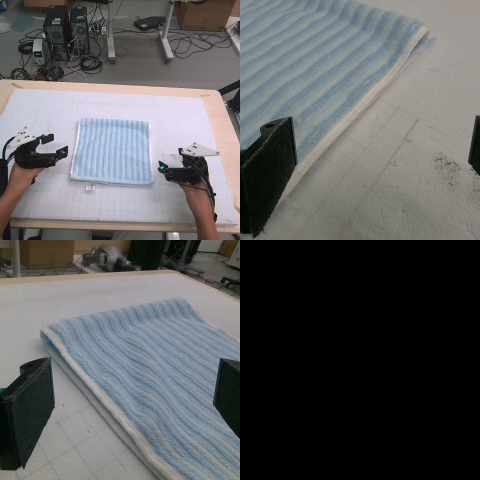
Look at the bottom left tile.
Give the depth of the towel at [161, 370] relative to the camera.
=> ~25.0 centimeters.
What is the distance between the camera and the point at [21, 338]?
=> ~23.8 centimeters.
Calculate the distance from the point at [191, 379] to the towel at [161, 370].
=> ~3.6 centimeters.
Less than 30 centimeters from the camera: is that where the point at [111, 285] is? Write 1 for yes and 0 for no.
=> 0
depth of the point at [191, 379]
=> ~25.0 centimeters.
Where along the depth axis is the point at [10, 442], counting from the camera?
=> ~6.7 centimeters.
